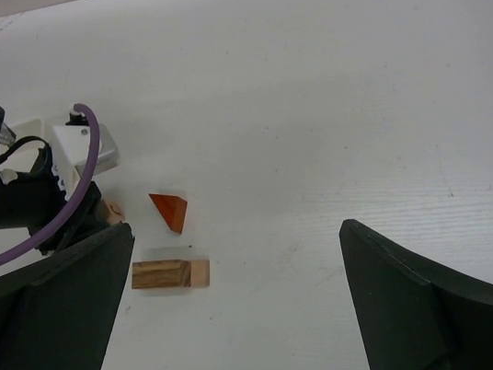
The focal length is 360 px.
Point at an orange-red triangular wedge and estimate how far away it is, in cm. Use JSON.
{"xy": [171, 207], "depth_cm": 43.6}
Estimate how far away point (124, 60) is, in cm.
56.6
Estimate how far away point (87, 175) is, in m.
0.33
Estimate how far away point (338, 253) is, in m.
0.40
